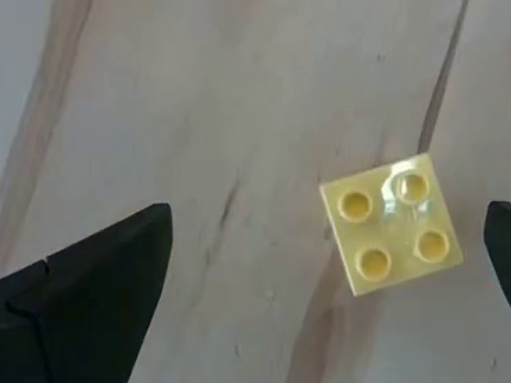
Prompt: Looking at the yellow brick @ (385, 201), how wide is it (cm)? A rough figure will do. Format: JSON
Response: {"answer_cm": 3}

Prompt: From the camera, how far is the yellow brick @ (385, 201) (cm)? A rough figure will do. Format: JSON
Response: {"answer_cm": 12}

